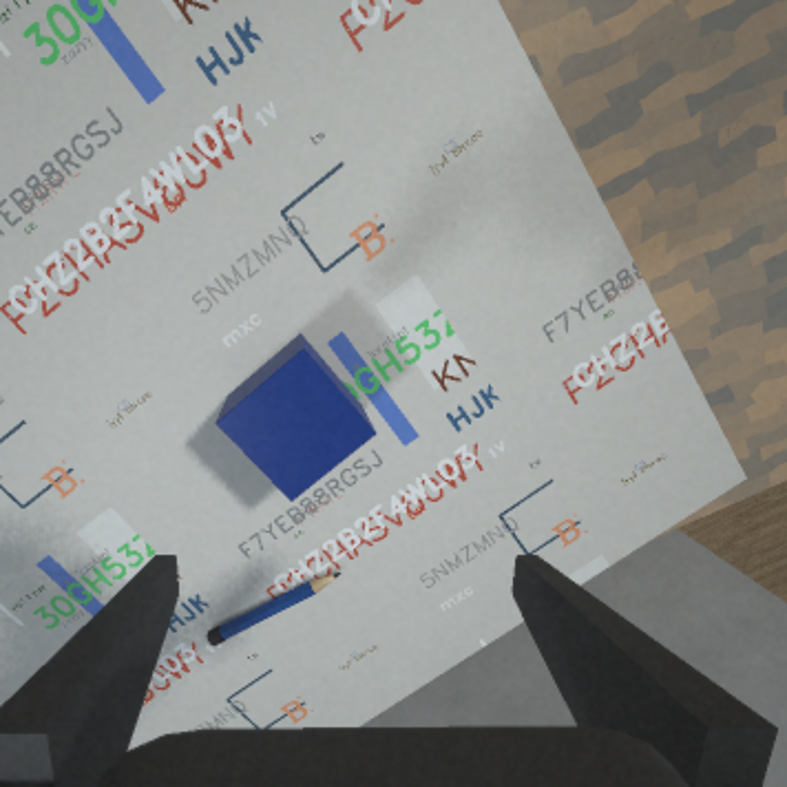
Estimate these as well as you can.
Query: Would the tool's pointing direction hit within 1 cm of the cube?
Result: no
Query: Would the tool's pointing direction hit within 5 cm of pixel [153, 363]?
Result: no
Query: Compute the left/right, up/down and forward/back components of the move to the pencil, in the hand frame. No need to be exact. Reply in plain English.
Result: Roughly 4 cm to the left, 12 cm down and 16 cm forward.
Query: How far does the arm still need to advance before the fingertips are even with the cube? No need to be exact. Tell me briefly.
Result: Approx. 11 cm.
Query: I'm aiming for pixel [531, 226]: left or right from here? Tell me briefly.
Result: From what I can see, right.
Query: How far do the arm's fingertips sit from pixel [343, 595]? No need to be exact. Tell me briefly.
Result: Roughly 20 cm.
